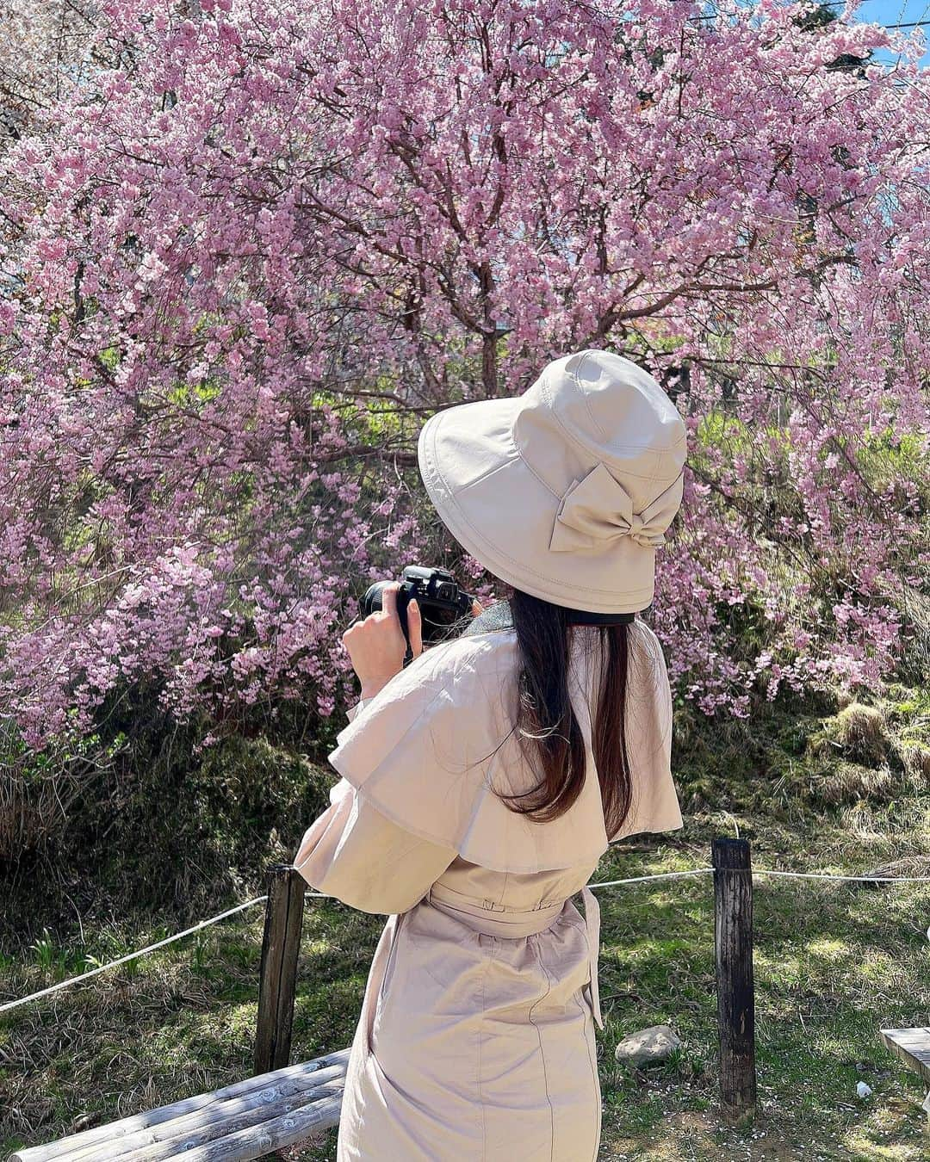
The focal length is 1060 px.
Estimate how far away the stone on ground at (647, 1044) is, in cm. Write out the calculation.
Edges: (614, 1056), (680, 1039)
Actual size: about 21.4 cm
Size in pixels = sqrt((680 - 614)^2 + (1056 - 1039)^2) = 68 px
Distance from the camera = focal length * actual size / size in pixels = 1060 * 21.4 / 68 = 333.6 cm
